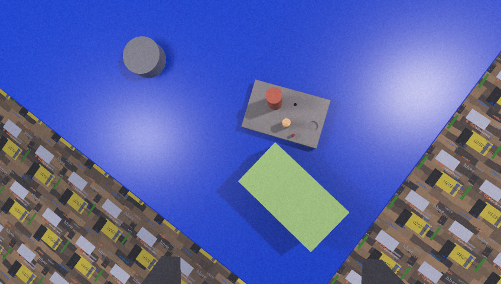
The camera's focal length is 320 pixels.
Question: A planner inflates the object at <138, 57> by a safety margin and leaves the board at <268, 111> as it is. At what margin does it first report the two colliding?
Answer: 13.2 centimetres

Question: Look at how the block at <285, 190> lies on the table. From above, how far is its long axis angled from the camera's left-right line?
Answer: 44°

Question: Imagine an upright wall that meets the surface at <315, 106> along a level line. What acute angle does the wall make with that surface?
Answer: 90°

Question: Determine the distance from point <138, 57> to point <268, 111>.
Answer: 19.1 centimetres

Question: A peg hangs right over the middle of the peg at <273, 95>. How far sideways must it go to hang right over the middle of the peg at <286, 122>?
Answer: 3.2 centimetres

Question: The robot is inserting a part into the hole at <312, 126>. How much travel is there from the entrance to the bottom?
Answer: 0.3 centimetres

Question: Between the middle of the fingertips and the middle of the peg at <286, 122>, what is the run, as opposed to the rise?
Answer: 9.2 centimetres

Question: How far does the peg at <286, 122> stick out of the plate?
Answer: 2.6 centimetres

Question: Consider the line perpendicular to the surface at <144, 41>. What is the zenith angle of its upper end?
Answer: 0°

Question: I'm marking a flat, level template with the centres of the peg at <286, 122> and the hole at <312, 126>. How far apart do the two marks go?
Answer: 3.4 centimetres

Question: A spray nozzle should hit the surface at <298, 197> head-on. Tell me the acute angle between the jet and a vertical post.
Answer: 0°

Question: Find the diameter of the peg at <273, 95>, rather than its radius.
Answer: 1.9 centimetres

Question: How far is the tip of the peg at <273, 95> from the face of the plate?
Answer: 5.4 centimetres

